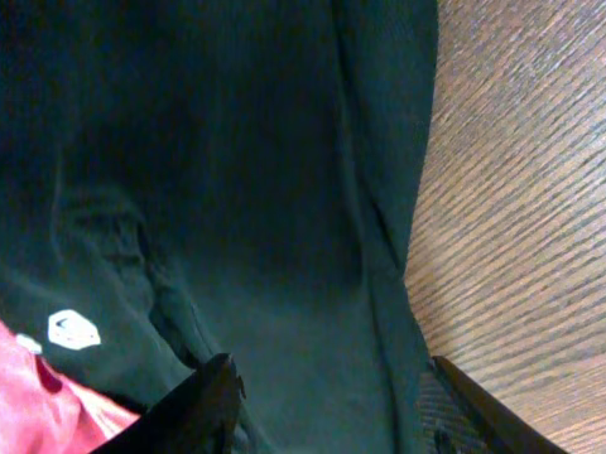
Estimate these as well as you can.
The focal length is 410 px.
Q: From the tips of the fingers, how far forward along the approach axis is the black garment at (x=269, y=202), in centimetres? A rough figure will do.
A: 5
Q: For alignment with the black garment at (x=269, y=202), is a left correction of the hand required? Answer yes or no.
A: Yes
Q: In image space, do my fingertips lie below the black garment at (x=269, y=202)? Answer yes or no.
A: Yes
